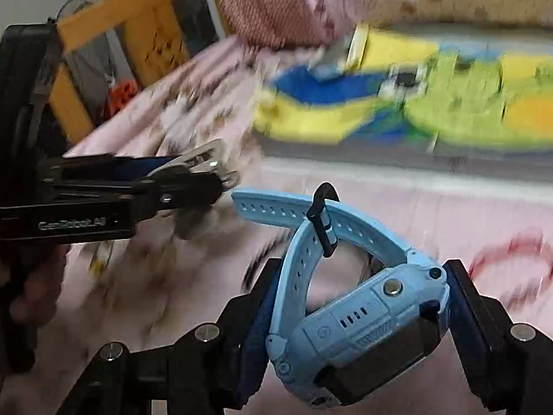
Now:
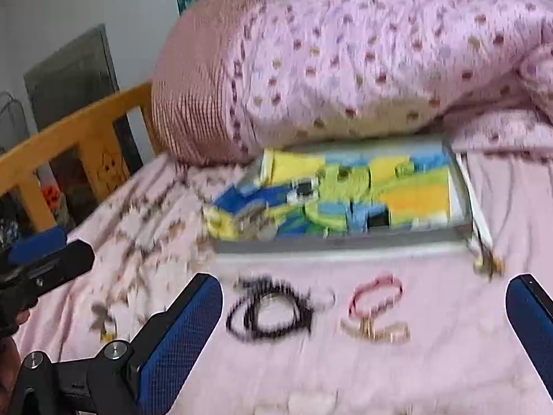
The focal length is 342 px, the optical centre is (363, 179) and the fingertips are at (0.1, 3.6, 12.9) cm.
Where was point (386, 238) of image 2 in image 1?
[528, 168]
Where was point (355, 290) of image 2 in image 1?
[477, 255]
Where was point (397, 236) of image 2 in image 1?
[546, 169]
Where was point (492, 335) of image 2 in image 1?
out of view
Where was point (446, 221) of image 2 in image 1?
out of view
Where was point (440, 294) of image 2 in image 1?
out of view
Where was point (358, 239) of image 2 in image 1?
[484, 162]
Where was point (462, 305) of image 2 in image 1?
out of view
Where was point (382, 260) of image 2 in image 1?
[520, 205]
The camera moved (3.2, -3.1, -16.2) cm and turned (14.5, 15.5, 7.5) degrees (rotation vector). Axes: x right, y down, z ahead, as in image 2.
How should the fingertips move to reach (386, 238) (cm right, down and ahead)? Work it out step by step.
Same point in image 1: (528, 168)
Lens distortion: too large to triangulate
Depth by eye ≈ 39.1 cm
Right of the camera = (x - centre x) × depth / focal length = (386 - 363) × 39.1 / 342 = 2.6 cm
Down from the camera = (y - centre y) × depth / focal length = (238 - 179) × 39.1 / 342 = 6.7 cm
From the fingertips = (right, down, depth) - fingertips = (2.6, 6.7, 39.1) - (0.1, 3.6, 12.9) = (2.5, 3.1, 26.2) cm
Between the fingers? no
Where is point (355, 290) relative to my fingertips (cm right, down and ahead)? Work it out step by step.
Same point in image 1: (477, 255)
Lens distortion: too large to triangulate
Depth by eye ≈ 35.0 cm
Right of the camera ≈ -0.8 cm
Down from the camera ≈ 11.8 cm
From the fingertips = (right, down, depth) - fingertips = (-0.8, 11.8, 35.0) - (0.1, 3.6, 12.9) = (-0.9, 8.2, 22.1) cm
Between the fingers? no
